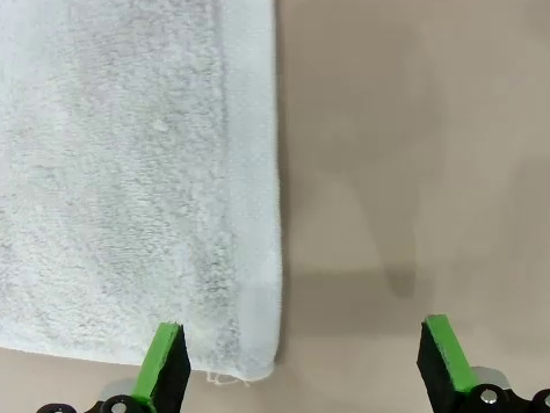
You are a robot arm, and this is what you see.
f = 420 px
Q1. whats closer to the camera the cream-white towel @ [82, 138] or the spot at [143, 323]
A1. Looks like the cream-white towel @ [82, 138].

